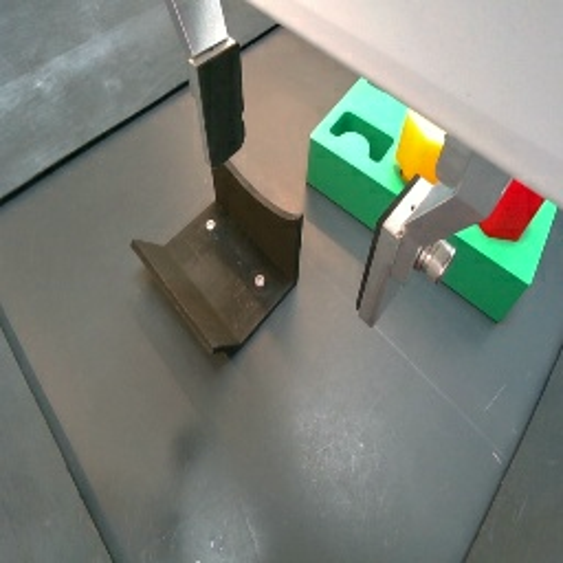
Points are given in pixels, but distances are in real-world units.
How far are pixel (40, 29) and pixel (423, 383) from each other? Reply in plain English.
The vector from pixel (40, 29) to pixel (423, 383) has a length of 20.0 in.
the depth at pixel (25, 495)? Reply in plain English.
The distance from the camera to pixel (25, 495) is 9.1 in.
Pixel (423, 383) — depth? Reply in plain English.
The camera is separated from pixel (423, 383) by 11.9 in.
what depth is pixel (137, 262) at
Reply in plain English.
The distance between the camera and pixel (137, 262) comes out to 14.0 in.
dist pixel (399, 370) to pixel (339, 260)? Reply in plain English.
The estimated distance from pixel (339, 260) to pixel (399, 370) is 4.0 in.
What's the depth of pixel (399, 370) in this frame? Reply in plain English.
Pixel (399, 370) lies at roughly 12.1 in from the camera.
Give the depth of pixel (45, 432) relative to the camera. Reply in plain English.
From the lens, pixel (45, 432) is about 10.5 in away.
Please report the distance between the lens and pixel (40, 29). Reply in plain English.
The distance between the lens and pixel (40, 29) is 15.8 in.
